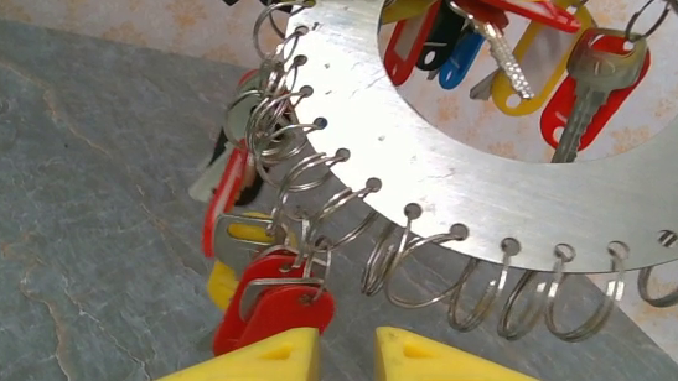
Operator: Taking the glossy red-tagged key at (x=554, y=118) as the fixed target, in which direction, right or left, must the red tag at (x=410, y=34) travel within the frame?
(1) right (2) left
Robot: 1
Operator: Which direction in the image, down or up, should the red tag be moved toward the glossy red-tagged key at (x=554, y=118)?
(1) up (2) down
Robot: 2
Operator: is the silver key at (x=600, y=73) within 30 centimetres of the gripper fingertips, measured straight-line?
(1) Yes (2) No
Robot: 1
